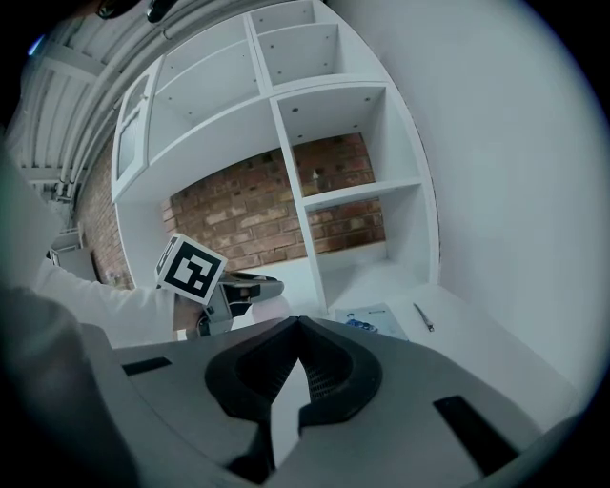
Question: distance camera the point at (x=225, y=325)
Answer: 18.2 cm

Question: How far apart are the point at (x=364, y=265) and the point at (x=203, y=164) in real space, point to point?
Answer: 67.5 cm

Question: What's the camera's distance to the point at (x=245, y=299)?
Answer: 20.3 cm

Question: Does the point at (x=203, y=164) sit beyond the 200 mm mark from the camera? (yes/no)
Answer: yes

